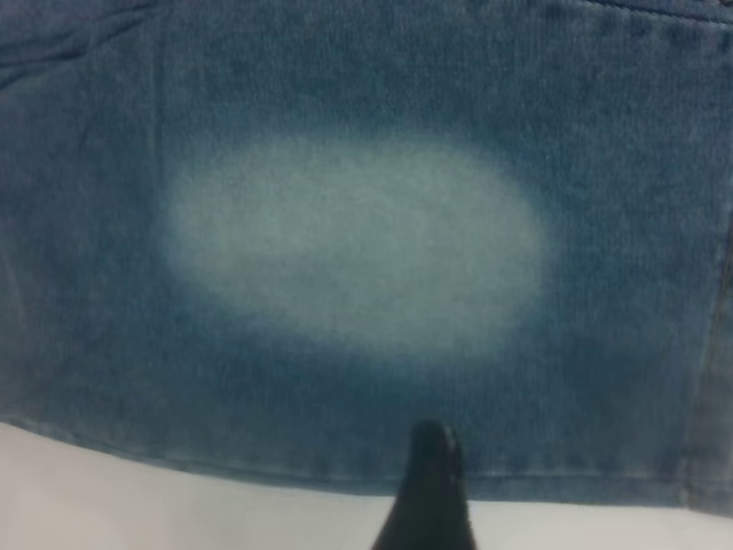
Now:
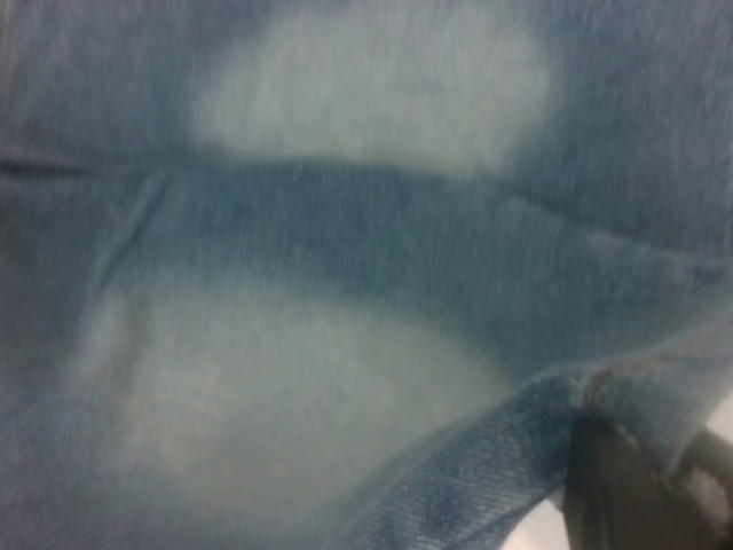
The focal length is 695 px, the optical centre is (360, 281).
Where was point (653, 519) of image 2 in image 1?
on the gripper
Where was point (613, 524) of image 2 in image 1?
on the gripper
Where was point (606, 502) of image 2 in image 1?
on the gripper
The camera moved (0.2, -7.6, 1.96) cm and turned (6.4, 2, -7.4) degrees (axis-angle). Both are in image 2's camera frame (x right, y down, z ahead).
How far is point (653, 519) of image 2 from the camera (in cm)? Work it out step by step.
Match in image 1: it moves with the camera, so can't triangulate
Depth ≈ 9.1 cm
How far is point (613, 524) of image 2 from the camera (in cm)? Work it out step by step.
Match in image 1: it moves with the camera, so can't triangulate
Depth ≈ 9.0 cm
